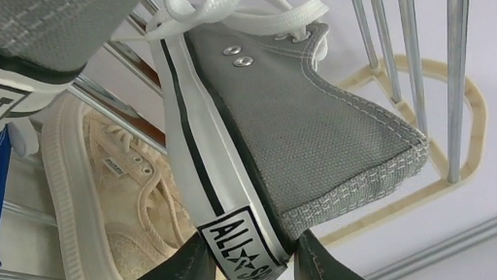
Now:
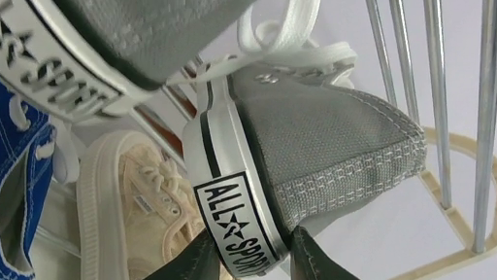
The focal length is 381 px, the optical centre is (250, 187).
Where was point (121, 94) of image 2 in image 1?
[28, 93]
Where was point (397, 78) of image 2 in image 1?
[369, 3]
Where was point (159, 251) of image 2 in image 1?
[135, 213]
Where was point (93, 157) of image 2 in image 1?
[55, 122]
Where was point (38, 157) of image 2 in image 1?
out of view
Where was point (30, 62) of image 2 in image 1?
out of view
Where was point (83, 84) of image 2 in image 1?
out of view
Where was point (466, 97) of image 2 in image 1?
[443, 18]
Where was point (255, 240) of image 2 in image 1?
moved
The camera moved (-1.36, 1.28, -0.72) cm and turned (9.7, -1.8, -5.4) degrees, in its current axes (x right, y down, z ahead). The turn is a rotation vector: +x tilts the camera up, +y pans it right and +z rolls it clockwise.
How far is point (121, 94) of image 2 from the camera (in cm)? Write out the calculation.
Same point in image 1: (28, 93)
Lens distortion: small
With the camera's turn undone = (28, 93) rotated by (-9.7, 1.8, 5.4) degrees = (57, 141)
Shift in x = 57 − 121 = -64 px
Pixels from centre = 57 − 250 = -193 px
Depth = (focal length × move right − pixels from centre × move ahead) / shift = (381 × (-1.36) − (-193) × (-0.72)) / (-64) = (-518.16 − 138.96) / (-64) = -657.12 / (-64) = 10.3 cm
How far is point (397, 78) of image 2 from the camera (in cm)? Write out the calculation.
Same point in image 1: (369, 3)
Lens distortion: small
With the camera's turn undone = (369, 3) rotated by (-9.7, 1.8, 5.4) degrees = (388, 87)
Shift in x = 388 − 397 = -9 px, too small to triangulate
Depth by eye ≈ 45.3 cm
